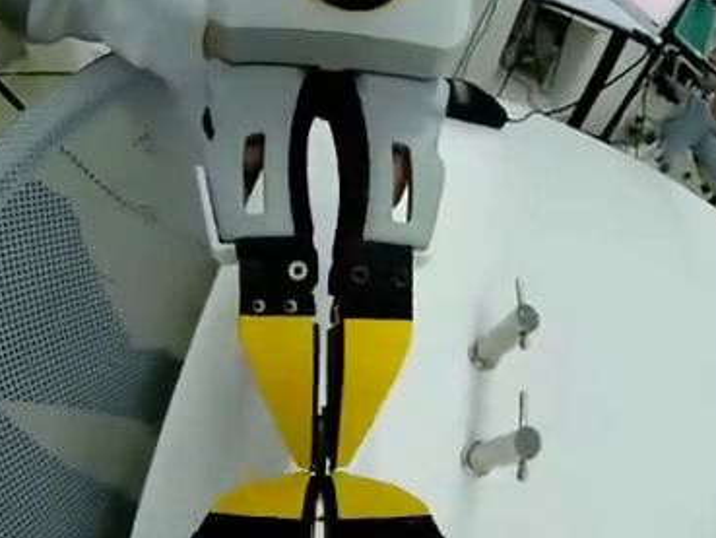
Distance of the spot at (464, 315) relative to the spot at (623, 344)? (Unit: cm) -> 17.6 centimetres
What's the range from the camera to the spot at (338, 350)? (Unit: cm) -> 11.2 centimetres
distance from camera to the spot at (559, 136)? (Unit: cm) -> 49.6 centimetres
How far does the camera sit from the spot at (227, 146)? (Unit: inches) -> 4.6 inches
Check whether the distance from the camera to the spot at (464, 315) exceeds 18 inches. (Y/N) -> N
